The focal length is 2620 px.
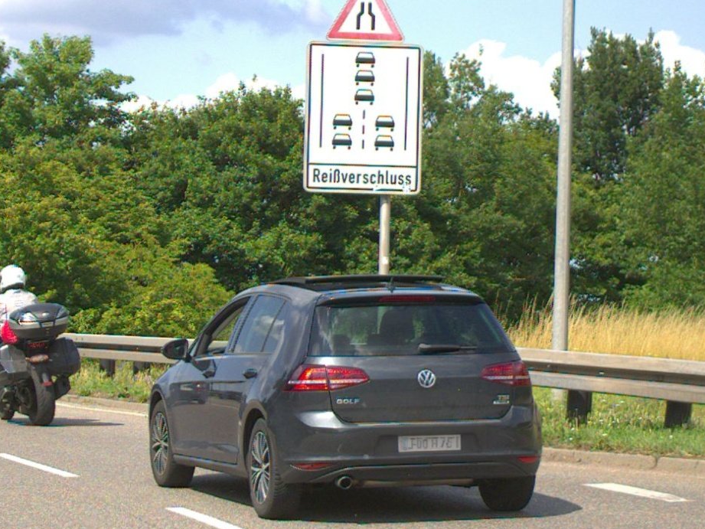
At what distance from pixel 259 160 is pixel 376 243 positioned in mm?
3826

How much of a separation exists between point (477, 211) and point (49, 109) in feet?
42.4

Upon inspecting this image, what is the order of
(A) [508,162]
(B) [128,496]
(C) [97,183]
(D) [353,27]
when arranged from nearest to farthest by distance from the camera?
(B) [128,496], (D) [353,27], (C) [97,183], (A) [508,162]

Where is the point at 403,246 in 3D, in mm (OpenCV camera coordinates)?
(1360, -497, 71010)

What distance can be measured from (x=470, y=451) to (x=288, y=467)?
1.32m

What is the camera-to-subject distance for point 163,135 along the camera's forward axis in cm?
7440

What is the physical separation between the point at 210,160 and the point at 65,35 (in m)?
6.19

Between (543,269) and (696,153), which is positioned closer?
(696,153)

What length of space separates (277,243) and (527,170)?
12.2m

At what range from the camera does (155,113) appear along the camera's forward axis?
245ft

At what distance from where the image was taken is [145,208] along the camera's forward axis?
225 feet

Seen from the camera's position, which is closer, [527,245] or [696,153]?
[696,153]

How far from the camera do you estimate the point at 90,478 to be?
19.3 m

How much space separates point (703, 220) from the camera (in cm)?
7332

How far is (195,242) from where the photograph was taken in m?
68.3

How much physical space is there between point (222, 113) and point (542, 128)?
10714 mm

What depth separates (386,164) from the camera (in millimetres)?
28232

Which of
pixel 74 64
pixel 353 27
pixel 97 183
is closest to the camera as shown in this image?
pixel 353 27

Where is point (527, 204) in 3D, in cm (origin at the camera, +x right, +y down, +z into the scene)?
(517, -179, 7844)

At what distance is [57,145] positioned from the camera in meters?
61.0

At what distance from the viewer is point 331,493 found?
15.2m

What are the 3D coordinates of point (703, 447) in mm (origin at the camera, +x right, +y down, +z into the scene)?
(2585, 1344, 19481)

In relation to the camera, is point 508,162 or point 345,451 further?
point 508,162
